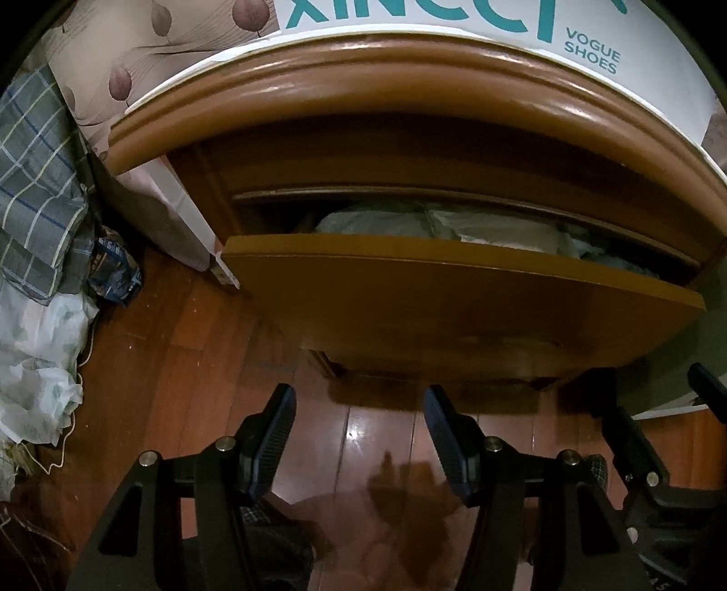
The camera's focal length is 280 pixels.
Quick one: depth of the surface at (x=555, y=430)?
38.3 cm
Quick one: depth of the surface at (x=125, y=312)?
63.5 cm
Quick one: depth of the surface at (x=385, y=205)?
19.3 cm
